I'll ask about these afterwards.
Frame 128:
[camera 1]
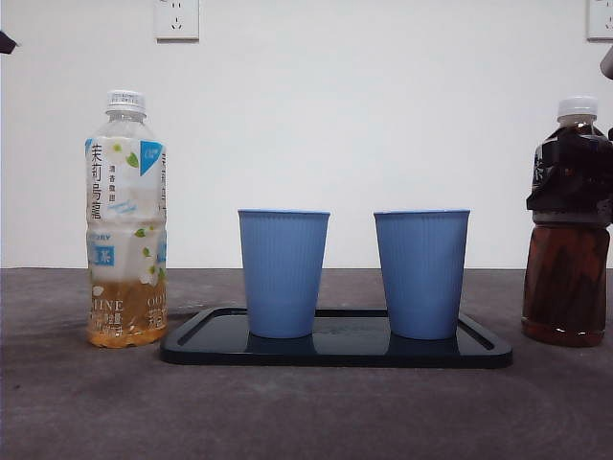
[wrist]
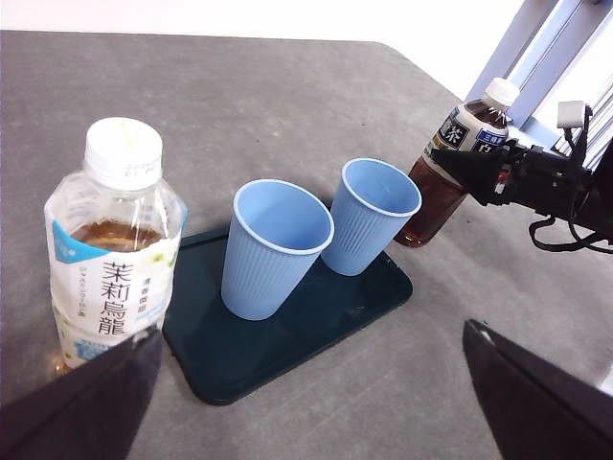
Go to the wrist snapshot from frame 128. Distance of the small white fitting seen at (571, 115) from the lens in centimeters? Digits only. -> 41.2
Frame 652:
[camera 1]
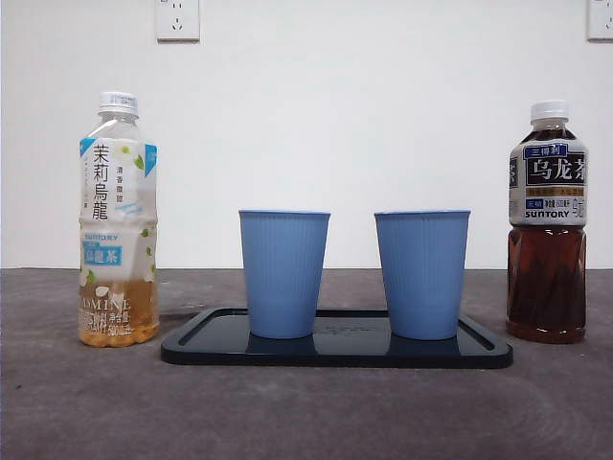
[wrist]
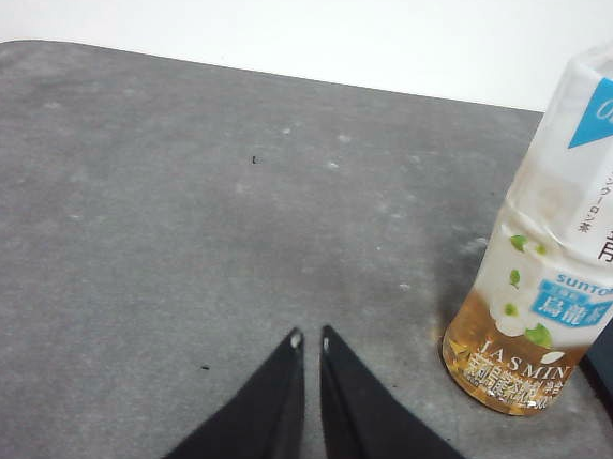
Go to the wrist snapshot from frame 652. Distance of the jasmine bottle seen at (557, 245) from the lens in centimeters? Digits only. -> 20.5
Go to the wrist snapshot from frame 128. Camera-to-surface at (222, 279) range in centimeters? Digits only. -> 41.8
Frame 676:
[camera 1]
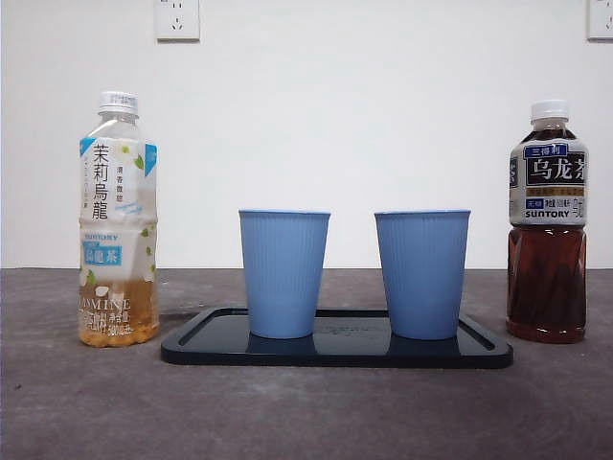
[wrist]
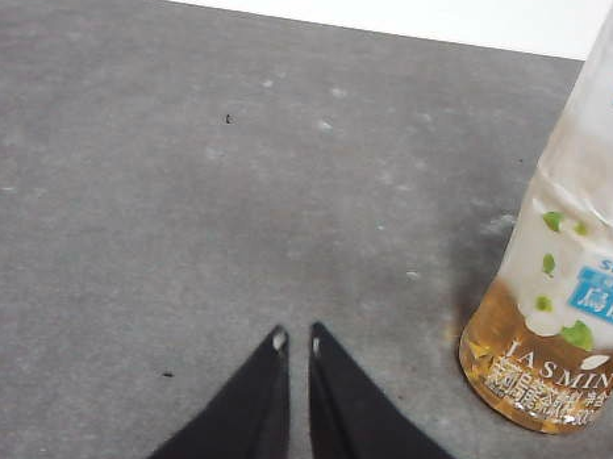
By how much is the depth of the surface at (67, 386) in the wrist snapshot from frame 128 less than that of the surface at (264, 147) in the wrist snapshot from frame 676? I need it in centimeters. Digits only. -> 34.2
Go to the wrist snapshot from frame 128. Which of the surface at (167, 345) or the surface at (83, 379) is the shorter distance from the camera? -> surface at (83, 379)
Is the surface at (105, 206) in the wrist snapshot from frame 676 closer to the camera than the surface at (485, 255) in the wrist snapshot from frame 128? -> Yes
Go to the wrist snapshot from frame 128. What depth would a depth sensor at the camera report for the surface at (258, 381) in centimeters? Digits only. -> 35.6
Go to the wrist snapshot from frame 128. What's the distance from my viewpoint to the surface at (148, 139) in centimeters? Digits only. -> 19.4
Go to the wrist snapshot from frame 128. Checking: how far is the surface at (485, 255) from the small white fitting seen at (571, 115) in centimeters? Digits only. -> 24.0
